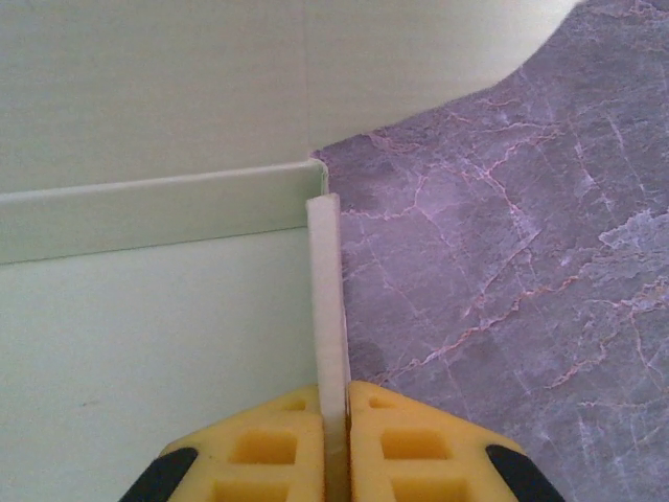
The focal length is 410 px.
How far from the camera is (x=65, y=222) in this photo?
0.106m

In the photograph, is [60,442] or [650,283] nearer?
[60,442]

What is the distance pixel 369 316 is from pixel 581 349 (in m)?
0.067

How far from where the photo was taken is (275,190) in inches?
4.43

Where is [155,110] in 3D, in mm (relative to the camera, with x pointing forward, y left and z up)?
(114, 52, 39)

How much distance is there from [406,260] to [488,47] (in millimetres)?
74

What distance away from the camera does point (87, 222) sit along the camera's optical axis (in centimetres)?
10.7

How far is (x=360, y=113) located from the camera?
124mm

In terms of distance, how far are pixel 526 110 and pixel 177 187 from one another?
0.356 feet

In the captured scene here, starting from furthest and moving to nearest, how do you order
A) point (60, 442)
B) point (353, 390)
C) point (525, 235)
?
1. point (525, 235)
2. point (60, 442)
3. point (353, 390)

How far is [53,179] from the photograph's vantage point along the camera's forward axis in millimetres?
110

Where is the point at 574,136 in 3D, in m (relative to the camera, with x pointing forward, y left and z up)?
(0.130, -0.076, 0.036)

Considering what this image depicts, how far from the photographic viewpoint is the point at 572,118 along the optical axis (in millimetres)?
131

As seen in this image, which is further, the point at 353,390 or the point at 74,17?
the point at 74,17

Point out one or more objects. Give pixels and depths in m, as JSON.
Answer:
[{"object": "upright side wall", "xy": [326, 282], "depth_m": 0.077}]

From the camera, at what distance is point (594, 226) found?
0.128 meters

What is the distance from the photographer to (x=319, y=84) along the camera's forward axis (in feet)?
0.406
